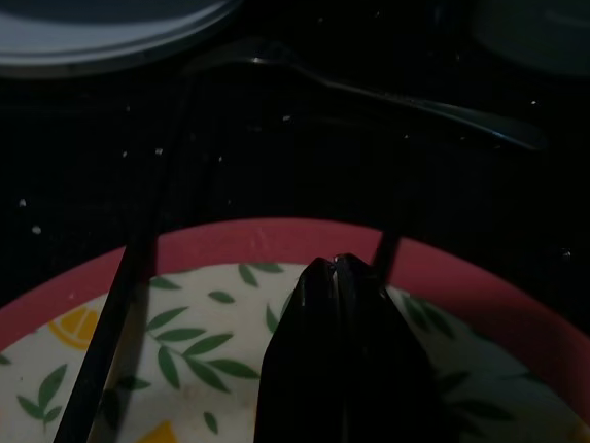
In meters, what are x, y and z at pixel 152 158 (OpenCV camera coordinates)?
(-0.062, -0.028, 0.179)

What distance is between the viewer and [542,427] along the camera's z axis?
0.099 metres

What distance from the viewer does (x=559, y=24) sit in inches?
8.13

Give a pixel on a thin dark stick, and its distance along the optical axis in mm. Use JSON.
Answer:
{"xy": [119, 297], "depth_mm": 117}

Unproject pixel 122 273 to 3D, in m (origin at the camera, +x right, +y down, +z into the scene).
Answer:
(-0.051, 0.015, 0.122)

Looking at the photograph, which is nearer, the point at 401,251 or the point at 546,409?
the point at 546,409

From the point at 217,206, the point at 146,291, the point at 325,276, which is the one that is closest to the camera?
the point at 325,276

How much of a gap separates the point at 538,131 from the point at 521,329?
0.128 meters

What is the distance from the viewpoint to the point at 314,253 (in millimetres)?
132

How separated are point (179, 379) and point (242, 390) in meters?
0.017

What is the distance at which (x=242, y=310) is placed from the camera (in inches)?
4.79

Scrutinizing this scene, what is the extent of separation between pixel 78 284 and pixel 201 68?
0.453ft

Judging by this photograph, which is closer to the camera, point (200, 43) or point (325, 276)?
point (325, 276)

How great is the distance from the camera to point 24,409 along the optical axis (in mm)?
104

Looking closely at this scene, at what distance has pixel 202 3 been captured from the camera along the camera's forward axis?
0.244 m

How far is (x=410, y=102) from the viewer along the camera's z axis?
20.1cm

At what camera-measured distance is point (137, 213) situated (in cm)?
15.8

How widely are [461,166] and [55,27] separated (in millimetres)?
221
